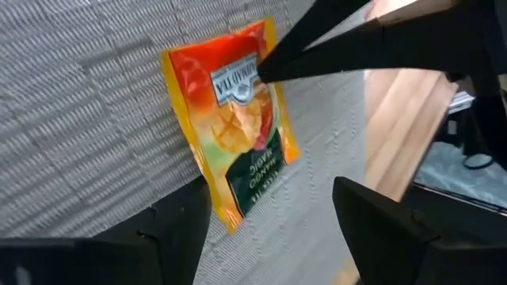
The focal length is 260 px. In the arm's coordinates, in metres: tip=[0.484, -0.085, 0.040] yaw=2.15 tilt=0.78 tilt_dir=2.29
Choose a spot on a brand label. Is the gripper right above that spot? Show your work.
Brand label: at (233, 78)
Spot straight below the gripper: (241, 175)
Error right in the picture ≈ -0.006 m
Error up in the picture ≈ 0.046 m
Picture right, in the arm's axes = (cos(yaw), sin(yaw)) = (cos(2.15), sin(2.15)) = (-0.547, 0.837)
Picture up, in the arm's axes = (-sin(yaw), cos(yaw)) = (-0.837, -0.547)
Move = error right * picture right + error up * picture up = -0.006 * (-0.547, 0.837) + 0.046 * (-0.837, -0.547) = (-0.035, -0.030) m
Target = tip + move = (0.484, -0.085) + (-0.035, -0.030) = (0.449, -0.115) m
Length of the move = sqrt((-0.035)^2 + (-0.030)^2) = 0.046 m
Lined up (within 0.02 m)? 0.046 >= 0.02, so no
